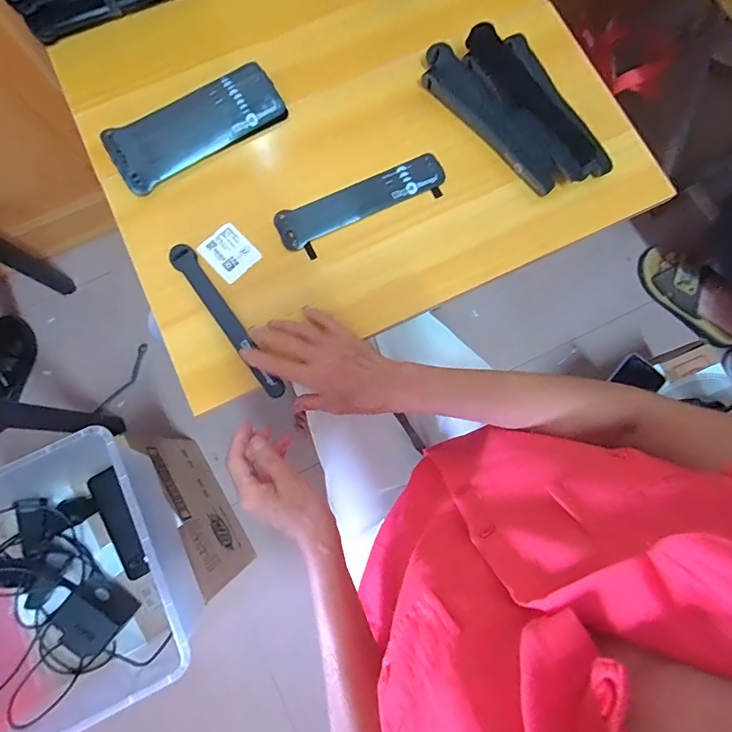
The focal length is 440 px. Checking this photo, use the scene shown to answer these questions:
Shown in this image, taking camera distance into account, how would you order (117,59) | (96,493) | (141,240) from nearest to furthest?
(141,240), (117,59), (96,493)

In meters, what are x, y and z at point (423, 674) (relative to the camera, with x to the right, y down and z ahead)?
(0.031, 0.167, 0.240)

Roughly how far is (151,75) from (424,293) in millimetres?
450

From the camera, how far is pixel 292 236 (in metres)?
0.500

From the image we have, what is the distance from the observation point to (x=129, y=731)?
3.072 feet

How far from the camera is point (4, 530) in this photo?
26.21 inches

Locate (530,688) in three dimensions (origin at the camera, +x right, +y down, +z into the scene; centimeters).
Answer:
(6.7, 13.1, 18.0)

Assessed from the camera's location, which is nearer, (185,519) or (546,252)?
(546,252)

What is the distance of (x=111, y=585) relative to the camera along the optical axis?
61.5cm

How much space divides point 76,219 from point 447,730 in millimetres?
1191

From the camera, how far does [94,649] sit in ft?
1.814

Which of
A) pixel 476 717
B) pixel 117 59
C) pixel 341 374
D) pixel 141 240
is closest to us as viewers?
pixel 476 717

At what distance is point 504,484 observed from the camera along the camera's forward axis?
0.343 meters

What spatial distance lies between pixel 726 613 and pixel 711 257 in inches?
38.50

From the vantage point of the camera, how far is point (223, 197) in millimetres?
506

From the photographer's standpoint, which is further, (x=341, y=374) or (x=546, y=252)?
(x=546, y=252)

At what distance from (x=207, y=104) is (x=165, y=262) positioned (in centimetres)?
19.4

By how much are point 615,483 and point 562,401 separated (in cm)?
12.1

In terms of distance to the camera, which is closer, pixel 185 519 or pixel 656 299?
pixel 185 519

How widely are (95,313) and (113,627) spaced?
30.27 inches

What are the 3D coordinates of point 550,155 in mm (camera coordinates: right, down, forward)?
(206, -235, 496)

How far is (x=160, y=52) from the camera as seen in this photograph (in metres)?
0.575

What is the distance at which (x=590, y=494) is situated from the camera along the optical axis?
0.265m
